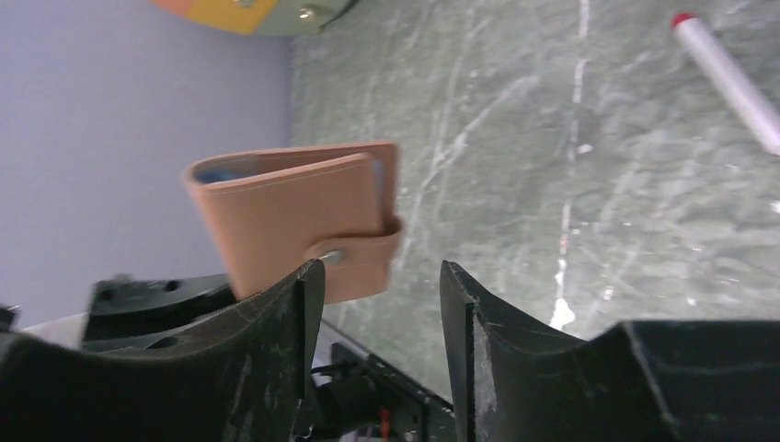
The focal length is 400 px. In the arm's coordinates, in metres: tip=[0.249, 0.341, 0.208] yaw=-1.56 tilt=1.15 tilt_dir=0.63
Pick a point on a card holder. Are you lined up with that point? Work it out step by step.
Card holder: at (296, 204)
Spot straight below the gripper: (621, 241)
Error right in the image ≈ -0.027 m
Error up in the image ≈ 0.023 m
Image right, in the arm's axes = (cos(yaw), sin(yaw)) = (cos(-1.56), sin(-1.56)) = (0.011, -1.000)
Image up, in the arm's axes = (-sin(yaw), cos(yaw)) = (1.000, 0.011)
Move = error right * image right + error up * image up = -0.027 * (0.011, -1.000) + 0.023 * (1.000, 0.011) = (0.023, 0.027) m
New position = tip + move = (0.249, 0.341) + (0.023, 0.027) = (0.272, 0.368) m
Distance to move = sqrt(0.023^2 + 0.027^2) = 0.035 m
Lined up (within 0.02 m)? 0.035 >= 0.02, so no
